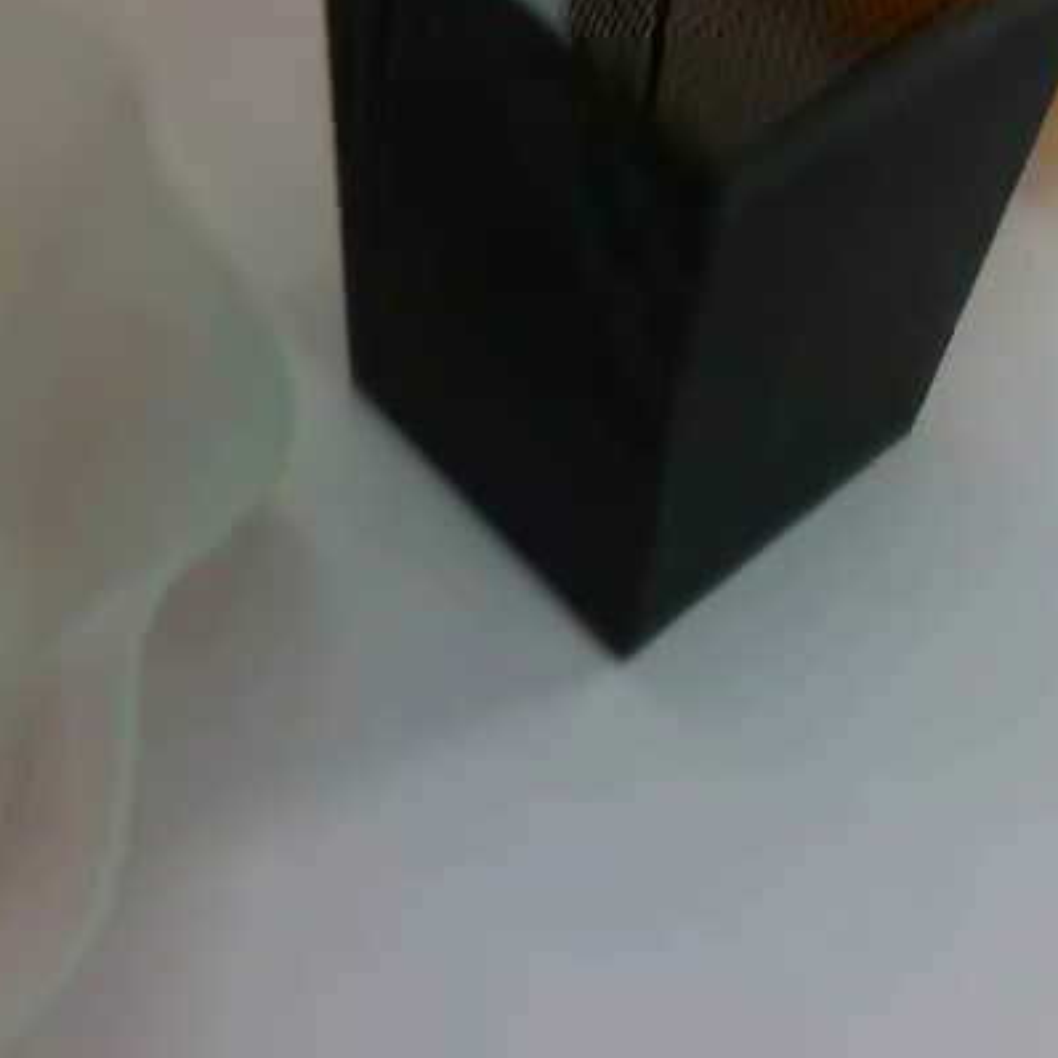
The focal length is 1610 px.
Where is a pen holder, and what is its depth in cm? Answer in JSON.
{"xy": [655, 264], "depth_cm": 18.4}
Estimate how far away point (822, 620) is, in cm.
26.1
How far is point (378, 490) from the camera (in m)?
0.271
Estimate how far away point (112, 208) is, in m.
0.237
